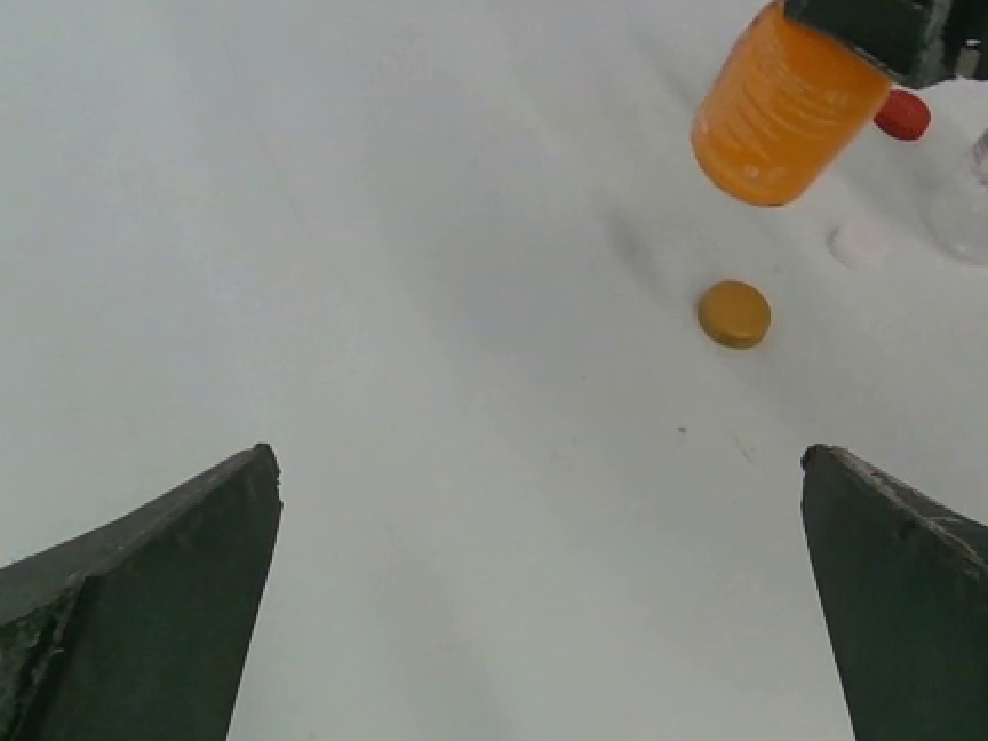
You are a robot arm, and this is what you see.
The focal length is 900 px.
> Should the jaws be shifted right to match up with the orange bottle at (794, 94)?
yes
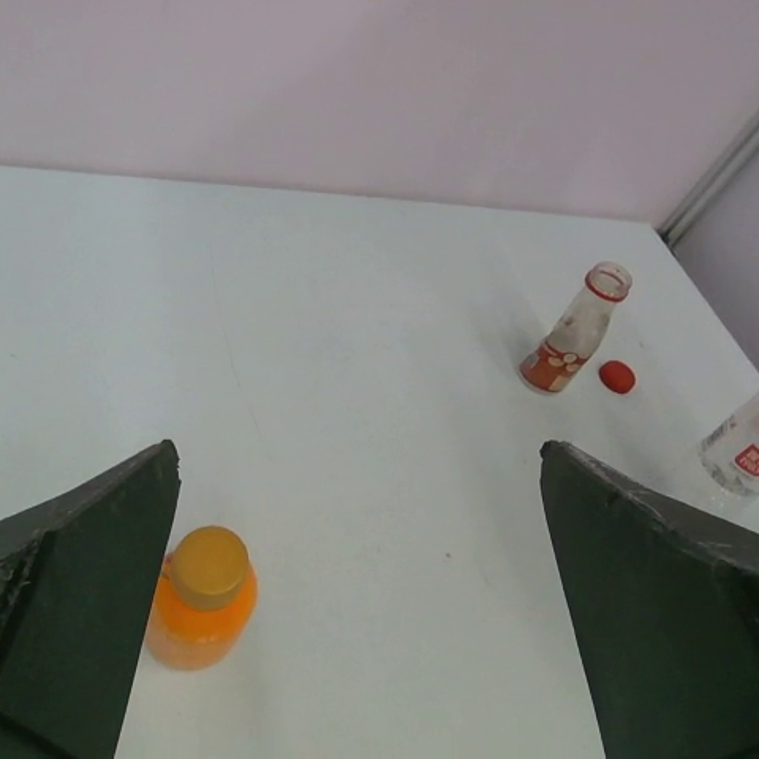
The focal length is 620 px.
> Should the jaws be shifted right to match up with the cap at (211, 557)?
no
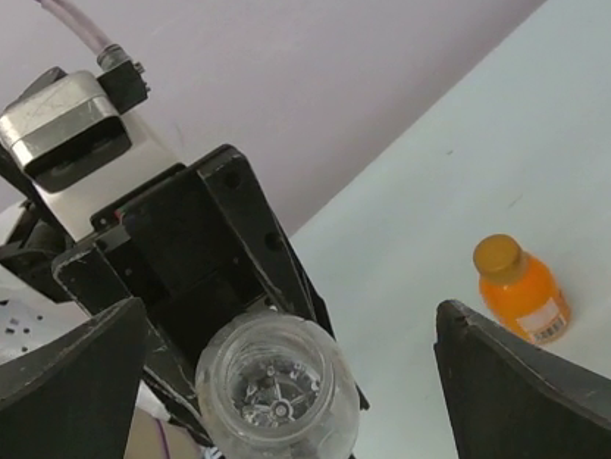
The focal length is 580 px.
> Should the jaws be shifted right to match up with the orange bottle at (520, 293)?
yes
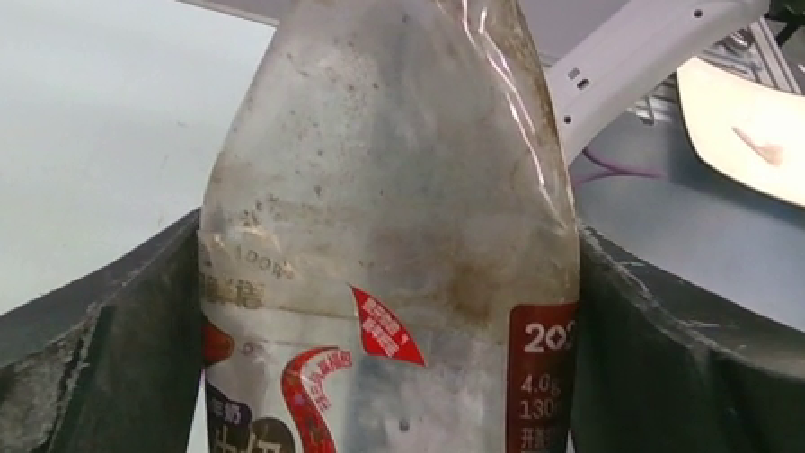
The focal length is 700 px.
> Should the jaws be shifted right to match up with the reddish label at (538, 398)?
yes
